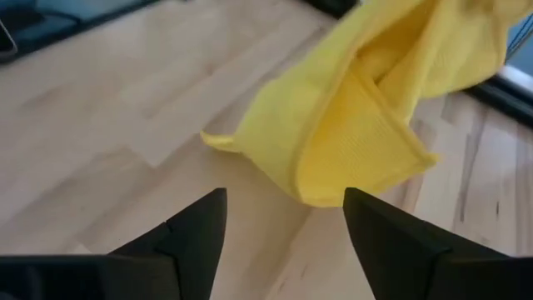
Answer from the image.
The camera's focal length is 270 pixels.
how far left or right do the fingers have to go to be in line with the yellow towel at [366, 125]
Something like 4.7 cm right.
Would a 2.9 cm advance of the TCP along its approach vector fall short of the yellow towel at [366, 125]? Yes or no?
Yes.
